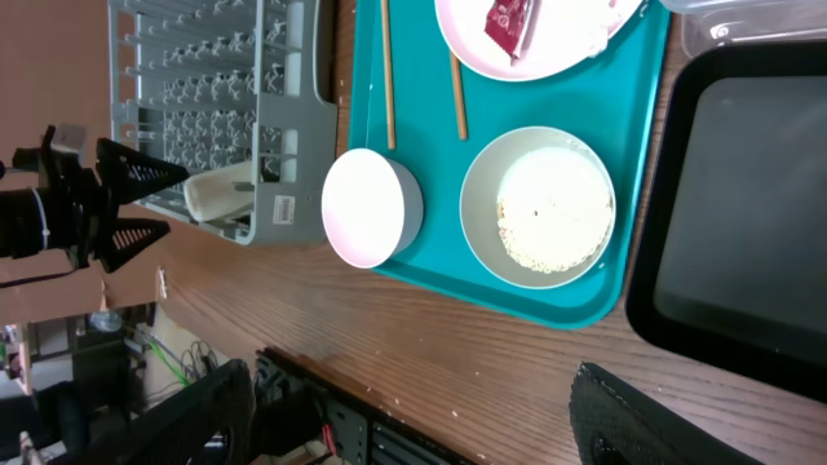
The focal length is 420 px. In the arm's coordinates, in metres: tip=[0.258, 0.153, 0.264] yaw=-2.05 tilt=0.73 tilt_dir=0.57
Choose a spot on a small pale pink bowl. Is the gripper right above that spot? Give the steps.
Small pale pink bowl: at (371, 194)
Where the gripper would land: (636, 256)
Offset right in the picture ≈ -0.258 m
Offset up in the picture ≈ 0.043 m
Picture right, in the arm's axes = (cos(yaw), sin(yaw)) = (cos(-2.05), sin(-2.05)) = (-0.461, -0.887)
Picture up, in the arm's axes = (-sin(yaw), cos(yaw)) = (0.887, -0.461)
Move = offset right · picture right + offset up · picture up = -0.258 · (-0.461, -0.887) + 0.043 · (0.887, -0.461) = (0.157, 0.209) m
Goal = tip + move = (0.258, 0.153) + (0.157, 0.209) = (0.415, 0.362) m
Distance to move = √(0.157² + 0.209²) = 0.261 m
Lined up (within 0.02 m)? 0.261 ≥ 0.02, so no
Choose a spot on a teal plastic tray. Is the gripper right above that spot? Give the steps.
Teal plastic tray: at (592, 101)
Where the gripper would land: (636, 256)
Offset right in the picture ≈ -0.037 m
Offset up in the picture ≈ 0.115 m
Picture right, in the arm's axes = (cos(yaw), sin(yaw)) = (cos(-2.05), sin(-2.05)) = (-0.461, -0.887)
Picture up, in the arm's axes = (-sin(yaw), cos(yaw)) = (0.887, -0.461)
Move = offset right · picture right + offset up · picture up = -0.037 · (-0.461, -0.887) + 0.115 · (0.887, -0.461) = (0.119, -0.020) m
Goal = tip + move = (0.258, 0.153) + (0.119, -0.020) = (0.377, 0.133) m
Distance to move = √(0.119² + (-0.020)²) = 0.121 m
Lined up (within 0.02 m)? 0.121 ≥ 0.02, so no
